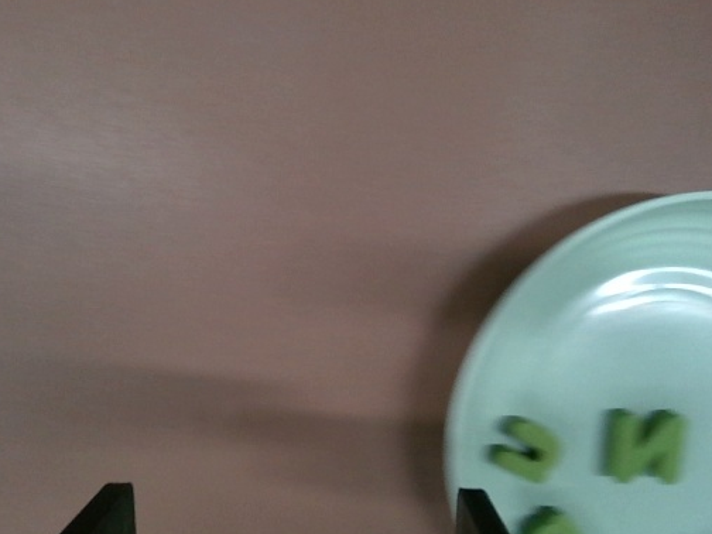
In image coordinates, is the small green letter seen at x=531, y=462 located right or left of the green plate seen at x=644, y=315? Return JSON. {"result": "left"}
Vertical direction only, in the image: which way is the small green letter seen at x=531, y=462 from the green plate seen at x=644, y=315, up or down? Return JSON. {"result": "down"}
